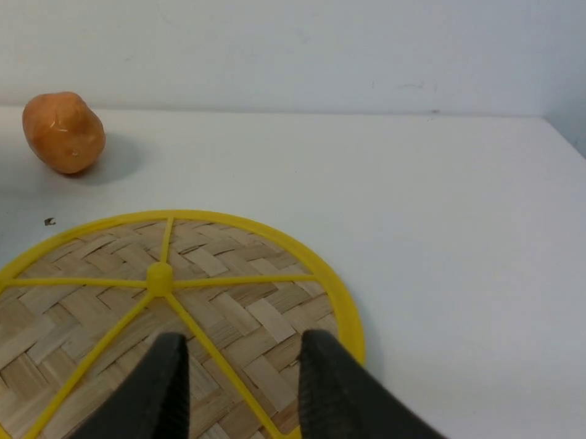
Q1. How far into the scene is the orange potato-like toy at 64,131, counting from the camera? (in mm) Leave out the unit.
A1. 432

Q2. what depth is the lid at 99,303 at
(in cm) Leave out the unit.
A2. 31.4

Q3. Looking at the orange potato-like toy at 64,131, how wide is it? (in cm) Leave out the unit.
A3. 7.2

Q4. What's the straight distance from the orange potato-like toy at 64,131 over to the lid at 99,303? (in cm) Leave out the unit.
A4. 17.5

